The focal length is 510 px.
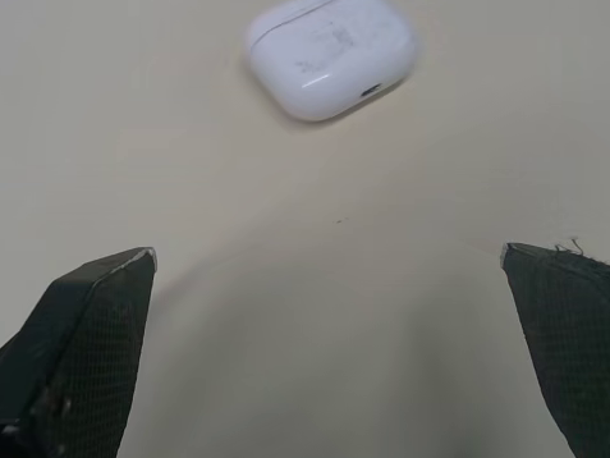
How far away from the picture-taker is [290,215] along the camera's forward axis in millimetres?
141

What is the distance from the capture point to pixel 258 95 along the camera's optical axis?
0.533 feet

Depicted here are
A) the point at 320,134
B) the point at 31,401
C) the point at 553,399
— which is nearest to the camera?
the point at 31,401

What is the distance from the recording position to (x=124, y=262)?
0.087 meters

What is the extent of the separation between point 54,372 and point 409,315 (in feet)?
0.273

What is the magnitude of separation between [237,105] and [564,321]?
4.58 inches

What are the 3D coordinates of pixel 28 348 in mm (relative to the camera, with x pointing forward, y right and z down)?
(62, -35, 15)

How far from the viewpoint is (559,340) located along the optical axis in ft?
0.270

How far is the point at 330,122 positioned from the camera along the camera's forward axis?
158mm

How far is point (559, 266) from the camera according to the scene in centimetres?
8.3

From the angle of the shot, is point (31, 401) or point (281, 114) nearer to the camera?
point (31, 401)

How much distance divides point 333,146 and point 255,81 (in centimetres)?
3.6

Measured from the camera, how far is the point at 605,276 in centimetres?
7.6

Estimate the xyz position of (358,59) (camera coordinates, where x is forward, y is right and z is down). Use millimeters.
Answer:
(146, 16, -50)

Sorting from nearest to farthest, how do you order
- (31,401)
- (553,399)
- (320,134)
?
(31,401) < (553,399) < (320,134)

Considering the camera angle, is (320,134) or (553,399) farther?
(320,134)

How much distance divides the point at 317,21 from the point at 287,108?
0.093ft

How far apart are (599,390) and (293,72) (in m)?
0.109

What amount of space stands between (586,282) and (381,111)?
0.098m

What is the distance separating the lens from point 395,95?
0.535ft

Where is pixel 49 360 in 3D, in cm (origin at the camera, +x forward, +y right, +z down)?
(6.0, -3.1, 1.6)

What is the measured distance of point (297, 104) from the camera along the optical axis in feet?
0.478
